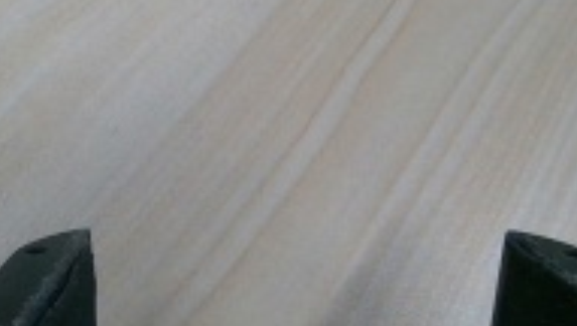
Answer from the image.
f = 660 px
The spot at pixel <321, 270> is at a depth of 5.3 inches.
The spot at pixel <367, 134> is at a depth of 6.0 inches.
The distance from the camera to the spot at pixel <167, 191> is 5.3 inches.
